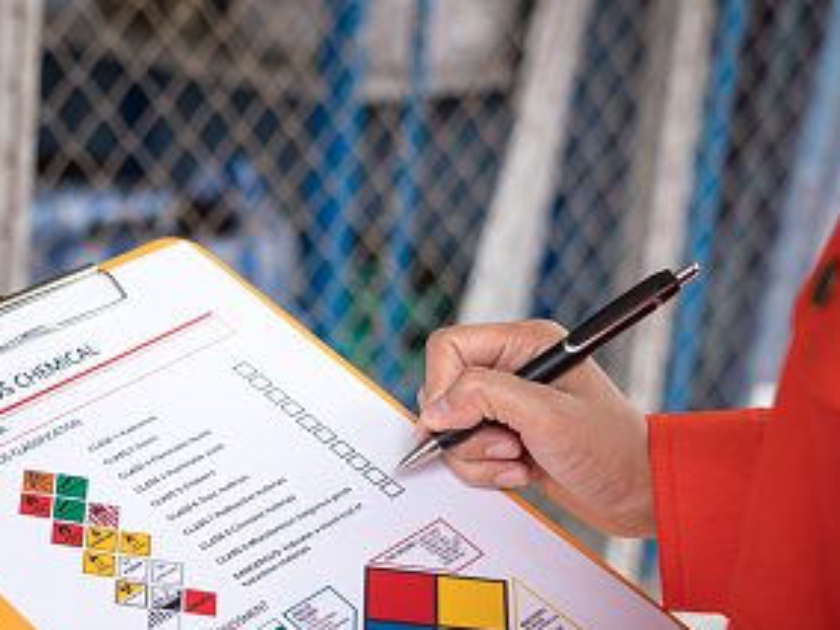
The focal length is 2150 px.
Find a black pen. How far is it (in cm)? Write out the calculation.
Position in the image: (578, 347)
Opposite edges: (400, 468), (693, 264)
Span in the image = √((693 − 400)² + (468 − 264)²) = 357 px
True span ≈ 13.7 cm
Depth = focal length × true span ÷ span in the image = 2150 × 13.7 ÷ 357 = 82.5 cm
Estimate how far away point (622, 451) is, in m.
0.841
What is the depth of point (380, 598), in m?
0.764
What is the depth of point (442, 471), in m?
0.822
